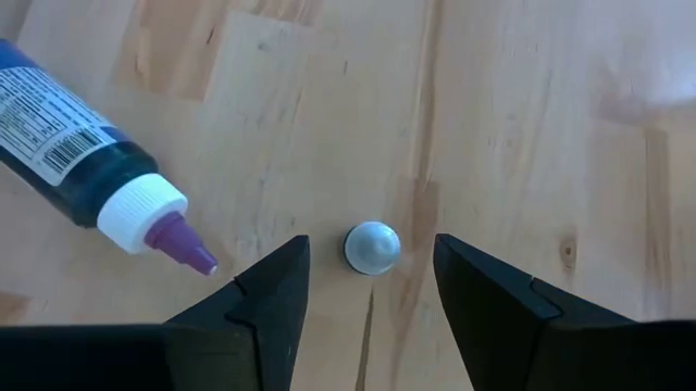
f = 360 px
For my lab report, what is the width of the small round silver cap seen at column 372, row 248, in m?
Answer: 0.023 m
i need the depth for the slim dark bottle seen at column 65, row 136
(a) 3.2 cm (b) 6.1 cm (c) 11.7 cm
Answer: (c)
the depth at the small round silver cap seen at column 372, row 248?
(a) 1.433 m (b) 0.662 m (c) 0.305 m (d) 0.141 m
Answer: (d)
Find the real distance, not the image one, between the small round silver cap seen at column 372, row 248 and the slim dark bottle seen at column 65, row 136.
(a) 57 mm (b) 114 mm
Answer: (b)
